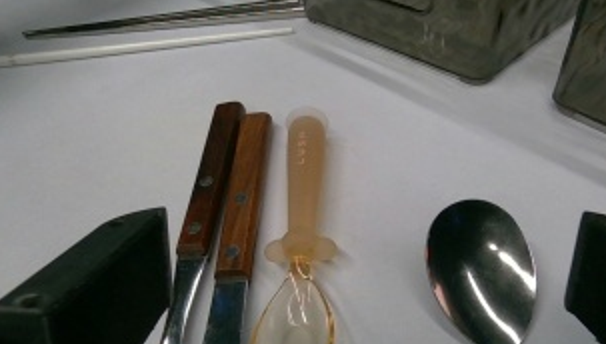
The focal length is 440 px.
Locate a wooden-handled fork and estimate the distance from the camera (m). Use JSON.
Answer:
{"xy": [205, 187], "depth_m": 0.194}

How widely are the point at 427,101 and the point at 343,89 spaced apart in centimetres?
4.8

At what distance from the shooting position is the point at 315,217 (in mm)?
172

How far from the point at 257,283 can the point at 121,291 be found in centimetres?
9.2

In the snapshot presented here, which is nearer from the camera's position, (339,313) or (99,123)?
(339,313)

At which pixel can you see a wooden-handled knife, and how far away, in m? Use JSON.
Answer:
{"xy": [239, 215], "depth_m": 0.179}

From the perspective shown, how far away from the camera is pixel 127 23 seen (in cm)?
36.3

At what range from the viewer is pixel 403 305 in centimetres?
14.5

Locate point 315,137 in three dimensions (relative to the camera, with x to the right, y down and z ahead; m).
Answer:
(0.006, -0.016, 0.200)

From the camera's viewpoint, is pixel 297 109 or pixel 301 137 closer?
pixel 301 137

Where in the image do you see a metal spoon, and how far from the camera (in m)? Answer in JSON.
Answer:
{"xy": [483, 271], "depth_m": 0.136}

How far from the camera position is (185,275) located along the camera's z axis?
6.55 inches

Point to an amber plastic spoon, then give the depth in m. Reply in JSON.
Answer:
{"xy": [301, 253], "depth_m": 0.159}

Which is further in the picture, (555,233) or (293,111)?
(293,111)

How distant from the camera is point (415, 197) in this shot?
17.9 centimetres

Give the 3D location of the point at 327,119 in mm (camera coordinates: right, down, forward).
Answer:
(13, -27, 228)

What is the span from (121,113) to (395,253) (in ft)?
0.638

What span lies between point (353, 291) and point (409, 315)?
0.021 metres

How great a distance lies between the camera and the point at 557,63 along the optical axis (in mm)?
229

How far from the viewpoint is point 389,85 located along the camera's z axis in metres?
0.241

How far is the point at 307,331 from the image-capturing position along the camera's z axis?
143mm
